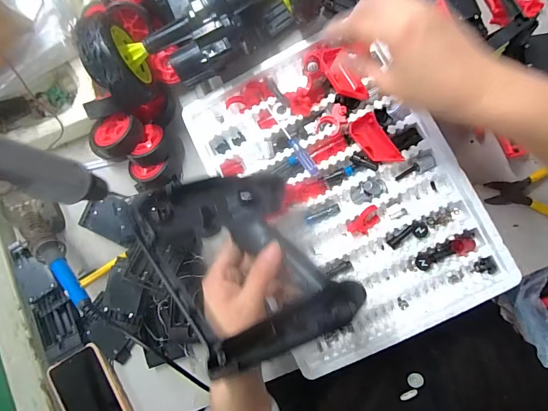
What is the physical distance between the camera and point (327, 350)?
398 millimetres

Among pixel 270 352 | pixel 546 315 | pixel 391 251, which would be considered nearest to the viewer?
pixel 270 352

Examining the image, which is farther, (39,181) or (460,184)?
(460,184)

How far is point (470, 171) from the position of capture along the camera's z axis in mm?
405

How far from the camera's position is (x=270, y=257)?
300 millimetres

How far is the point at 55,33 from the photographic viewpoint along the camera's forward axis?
16.75 inches

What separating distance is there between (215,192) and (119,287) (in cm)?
19.0

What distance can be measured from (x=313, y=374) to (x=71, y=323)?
0.315 metres

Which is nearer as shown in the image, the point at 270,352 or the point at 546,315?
the point at 270,352

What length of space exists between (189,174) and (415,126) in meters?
0.288

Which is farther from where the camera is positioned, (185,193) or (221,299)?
(185,193)

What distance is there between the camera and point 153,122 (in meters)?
0.452

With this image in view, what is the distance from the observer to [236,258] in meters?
0.321

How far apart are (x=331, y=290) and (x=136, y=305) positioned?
10.43 inches

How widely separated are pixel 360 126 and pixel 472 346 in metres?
0.240

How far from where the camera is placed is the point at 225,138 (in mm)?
438

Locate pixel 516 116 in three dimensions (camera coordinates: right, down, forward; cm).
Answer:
(17.7, -6.5, 24.5)

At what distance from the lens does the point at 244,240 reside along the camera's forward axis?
0.314 m

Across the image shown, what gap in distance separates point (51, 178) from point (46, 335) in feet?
1.058

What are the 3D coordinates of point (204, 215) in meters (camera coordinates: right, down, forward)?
(-0.067, 0.010, 0.344)

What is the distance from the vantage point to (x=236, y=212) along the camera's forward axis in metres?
0.354

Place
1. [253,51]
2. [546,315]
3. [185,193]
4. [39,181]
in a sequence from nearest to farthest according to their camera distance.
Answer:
[39,181], [185,193], [253,51], [546,315]

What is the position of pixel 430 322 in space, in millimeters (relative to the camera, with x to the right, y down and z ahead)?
(164, 122, 355)
